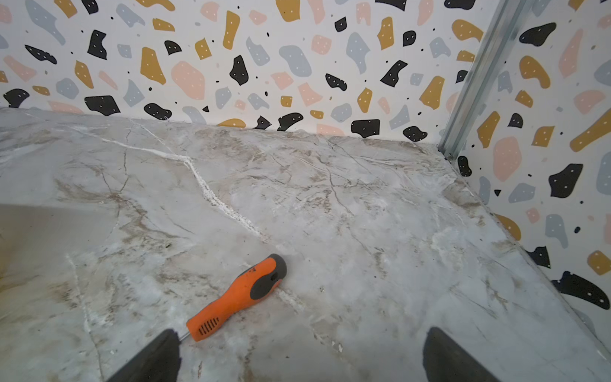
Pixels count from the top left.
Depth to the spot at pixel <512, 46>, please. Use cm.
39.8 centimeters
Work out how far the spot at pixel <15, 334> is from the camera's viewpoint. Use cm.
17.0 centimeters
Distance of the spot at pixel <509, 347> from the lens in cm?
19.6 centimeters
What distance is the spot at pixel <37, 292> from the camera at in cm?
19.4 centimeters
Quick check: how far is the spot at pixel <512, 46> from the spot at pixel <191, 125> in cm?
53.3 centimeters
